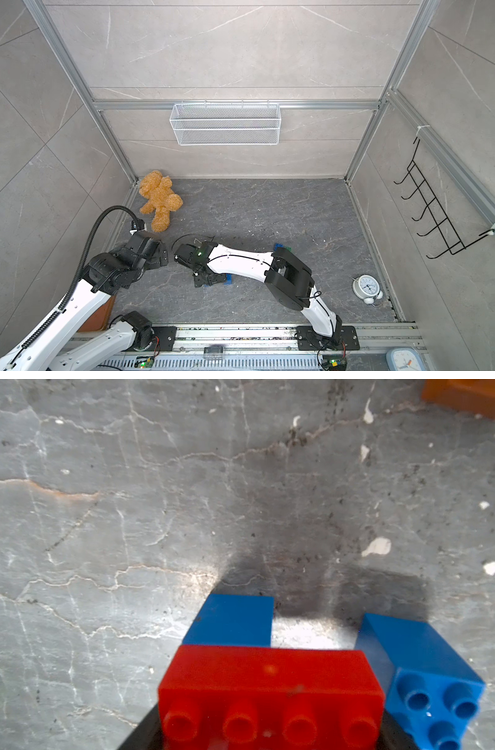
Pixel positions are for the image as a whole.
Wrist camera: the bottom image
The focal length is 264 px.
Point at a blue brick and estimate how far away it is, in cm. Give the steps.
Pixel: (234, 622)
Edges: (195, 619), (272, 621)
Span in the image = √((272 − 195)² + (621 − 619)²) = 77 px
Physical span ≈ 3.2 cm
Distance = focal length × physical span / span in the image = 264 × 3.2 / 77 = 11.0 cm
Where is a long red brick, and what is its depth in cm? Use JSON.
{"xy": [272, 709], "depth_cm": 7.6}
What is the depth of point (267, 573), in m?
0.12
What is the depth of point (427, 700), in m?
0.09
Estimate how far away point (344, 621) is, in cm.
12.9
